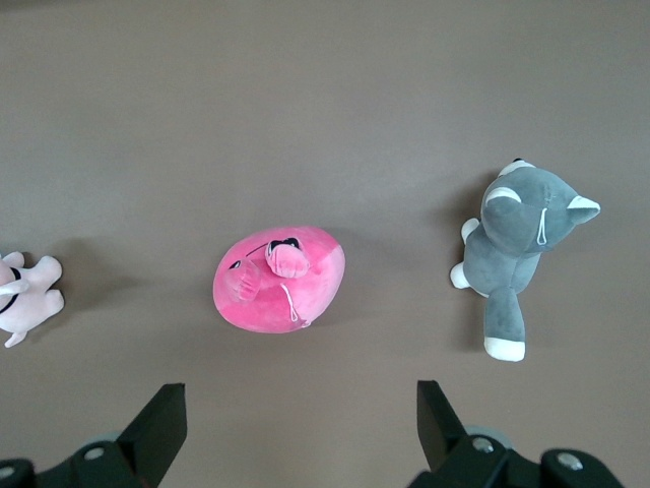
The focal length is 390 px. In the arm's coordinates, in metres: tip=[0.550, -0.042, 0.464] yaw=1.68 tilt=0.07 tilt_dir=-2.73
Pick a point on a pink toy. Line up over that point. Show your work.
Pink toy: at (279, 279)
Where the gripper would land: (322, 280)
Offset right in the picture ≈ -0.050 m
Offset up in the picture ≈ 0.006 m
Picture right, in the arm's axes = (cos(yaw), sin(yaw)) = (cos(1.68), sin(1.68)) = (-0.109, 0.994)
Picture up, in the arm's axes = (-sin(yaw), cos(yaw)) = (-0.994, -0.109)
Move = offset right × picture right + offset up × picture up = -0.050 × (-0.109, 0.994) + 0.006 × (-0.994, -0.109) = (-0.001, -0.050) m
New position = tip + move = (0.550, -0.042) + (-0.001, -0.050) = (0.549, -0.092) m
Length of the move = √((-0.001)² + (-0.050)²) = 0.050 m
Lined up already (within 0.02 m)? 0.050 ≥ 0.02, so no
